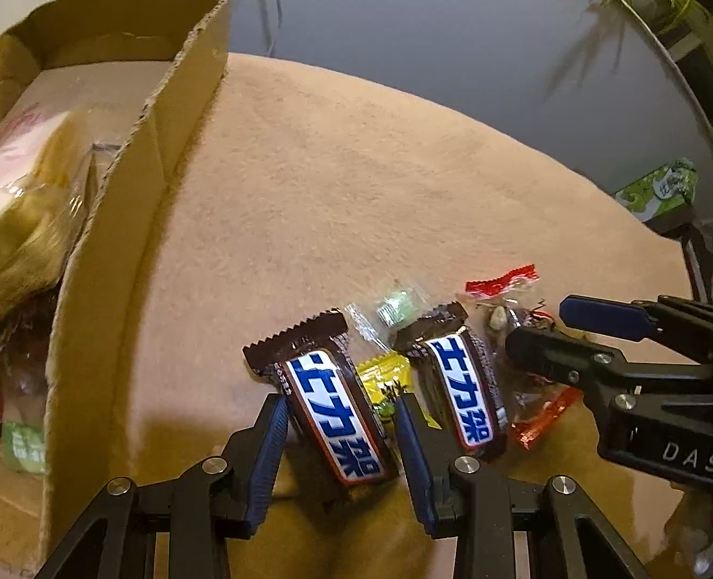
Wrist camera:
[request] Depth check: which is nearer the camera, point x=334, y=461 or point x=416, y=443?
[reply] Point x=416, y=443.
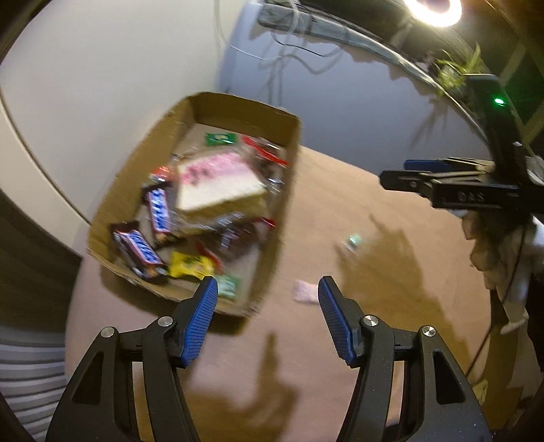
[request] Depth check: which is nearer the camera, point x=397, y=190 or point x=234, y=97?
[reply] Point x=397, y=190.
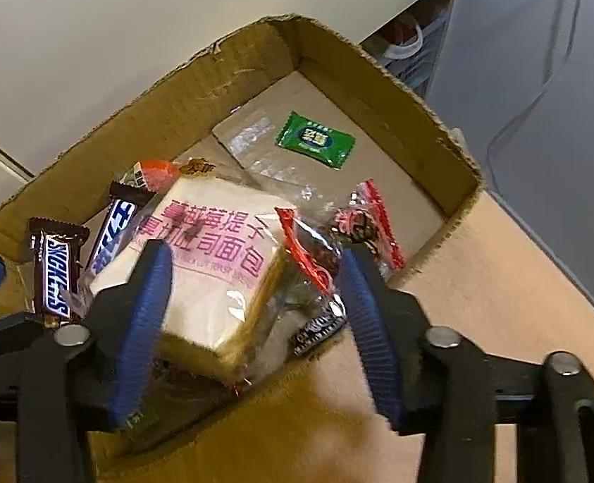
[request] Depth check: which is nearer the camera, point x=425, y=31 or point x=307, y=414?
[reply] Point x=307, y=414.
